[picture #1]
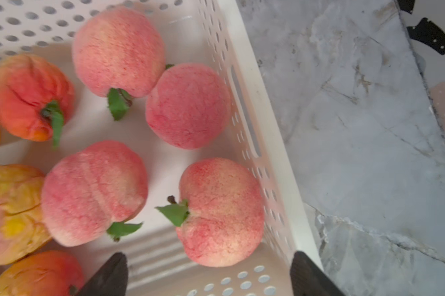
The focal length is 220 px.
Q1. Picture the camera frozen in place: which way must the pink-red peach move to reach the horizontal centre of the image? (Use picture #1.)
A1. right

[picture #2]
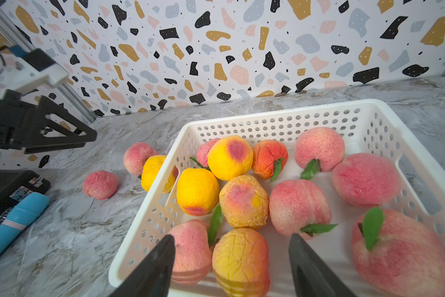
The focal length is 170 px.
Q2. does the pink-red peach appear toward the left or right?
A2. right

